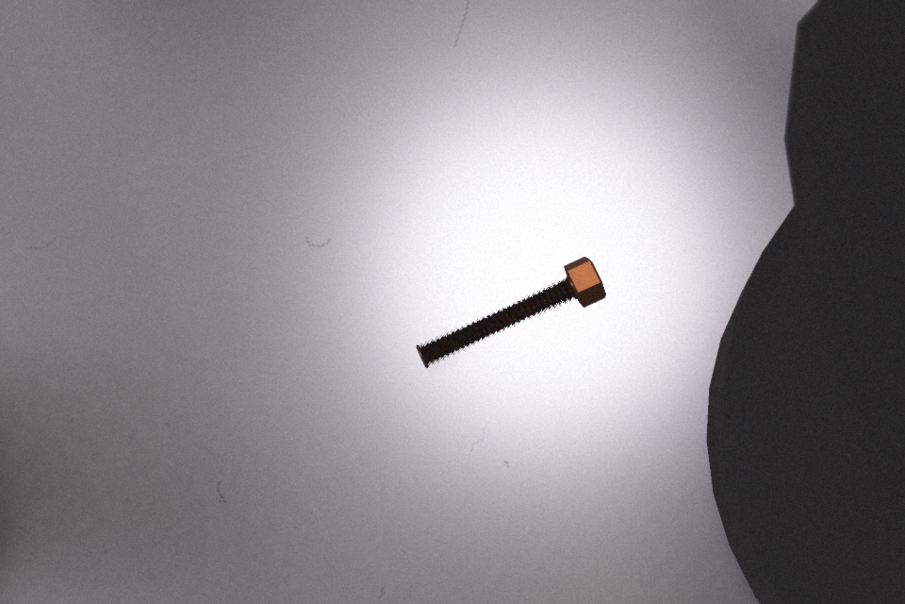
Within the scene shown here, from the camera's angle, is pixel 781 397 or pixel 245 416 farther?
pixel 245 416

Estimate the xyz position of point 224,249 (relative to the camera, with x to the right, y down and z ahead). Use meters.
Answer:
(-0.045, -0.010, 0.229)

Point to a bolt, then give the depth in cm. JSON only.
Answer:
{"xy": [573, 287], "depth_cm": 21.3}

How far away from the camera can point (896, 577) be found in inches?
6.59

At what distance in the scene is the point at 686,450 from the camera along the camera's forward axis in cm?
20.9

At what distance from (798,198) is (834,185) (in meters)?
0.013

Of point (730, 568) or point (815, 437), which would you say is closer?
point (815, 437)

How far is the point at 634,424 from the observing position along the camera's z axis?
212 mm

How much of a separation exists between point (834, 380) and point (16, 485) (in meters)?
0.152

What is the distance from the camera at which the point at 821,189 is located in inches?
4.43

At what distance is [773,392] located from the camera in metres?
0.176

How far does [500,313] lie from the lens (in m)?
0.214

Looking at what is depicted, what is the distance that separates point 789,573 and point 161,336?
0.125 m

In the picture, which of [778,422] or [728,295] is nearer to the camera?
[778,422]

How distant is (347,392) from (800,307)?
0.283 feet

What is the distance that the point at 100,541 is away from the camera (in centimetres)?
21.8

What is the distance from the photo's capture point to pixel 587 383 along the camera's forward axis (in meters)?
0.214

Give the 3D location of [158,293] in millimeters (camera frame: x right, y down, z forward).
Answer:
(-58, -2, 229)
